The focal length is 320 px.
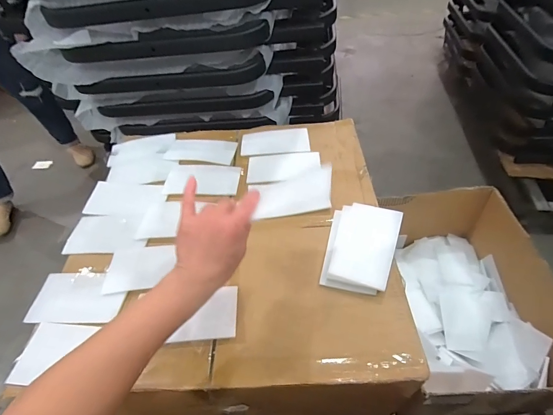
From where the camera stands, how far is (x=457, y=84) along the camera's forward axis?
182.8 cm

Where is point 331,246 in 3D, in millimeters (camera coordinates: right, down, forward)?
(86, 61, 495)

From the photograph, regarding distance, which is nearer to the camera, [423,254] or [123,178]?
[123,178]

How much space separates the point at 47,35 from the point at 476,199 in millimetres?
1206

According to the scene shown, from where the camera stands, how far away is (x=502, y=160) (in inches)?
48.06

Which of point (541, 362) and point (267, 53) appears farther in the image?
point (267, 53)

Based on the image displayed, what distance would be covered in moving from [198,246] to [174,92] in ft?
2.426

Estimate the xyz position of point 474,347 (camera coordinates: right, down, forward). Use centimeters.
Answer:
(50.7, 35.9, 80.1)

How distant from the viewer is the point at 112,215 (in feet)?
1.914

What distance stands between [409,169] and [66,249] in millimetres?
1410

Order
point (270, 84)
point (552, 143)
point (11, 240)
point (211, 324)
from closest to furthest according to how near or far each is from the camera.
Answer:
1. point (211, 324)
2. point (270, 84)
3. point (552, 143)
4. point (11, 240)

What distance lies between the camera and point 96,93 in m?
0.914

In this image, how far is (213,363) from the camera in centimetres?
40.1

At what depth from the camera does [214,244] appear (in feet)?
1.097

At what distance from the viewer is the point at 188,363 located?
40.1 cm

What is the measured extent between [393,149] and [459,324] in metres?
0.928

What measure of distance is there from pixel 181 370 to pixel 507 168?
1282 millimetres

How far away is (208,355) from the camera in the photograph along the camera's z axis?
0.407 metres

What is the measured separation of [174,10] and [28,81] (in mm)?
1017

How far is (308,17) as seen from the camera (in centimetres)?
83.5

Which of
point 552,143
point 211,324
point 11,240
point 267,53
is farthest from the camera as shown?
point 11,240

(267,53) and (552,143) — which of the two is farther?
(552,143)

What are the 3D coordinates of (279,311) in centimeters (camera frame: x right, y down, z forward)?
(0.3, 14.4, 43.8)
